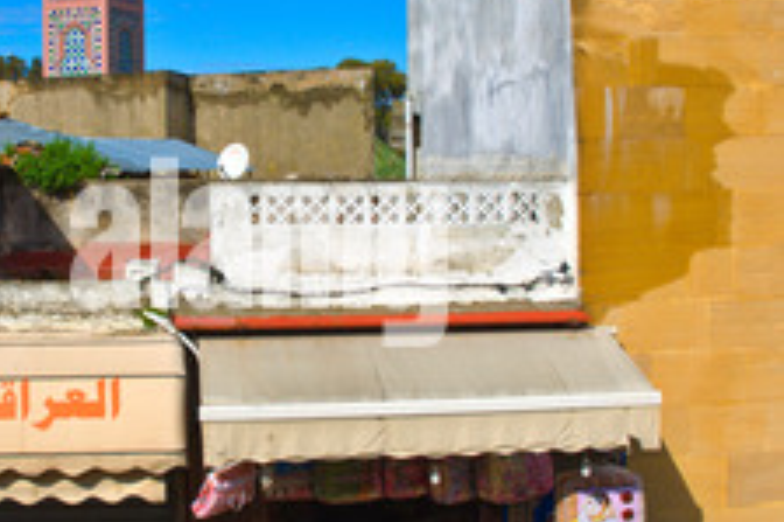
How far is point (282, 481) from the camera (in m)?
8.34
